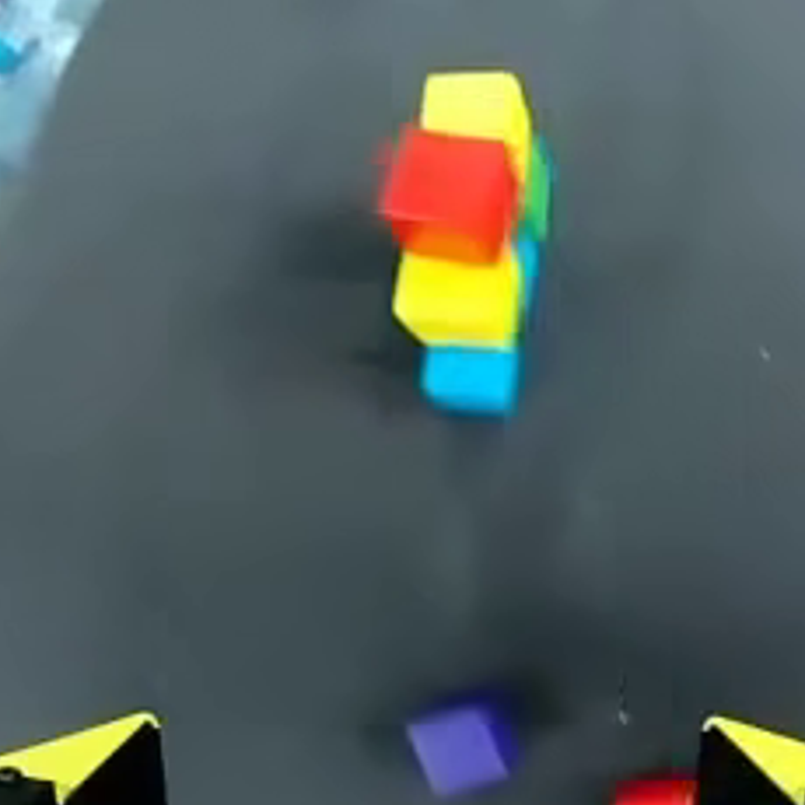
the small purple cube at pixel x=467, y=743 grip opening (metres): 0.036
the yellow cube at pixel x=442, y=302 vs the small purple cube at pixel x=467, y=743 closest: yellow cube
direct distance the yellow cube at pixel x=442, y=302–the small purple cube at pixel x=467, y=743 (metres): 0.159
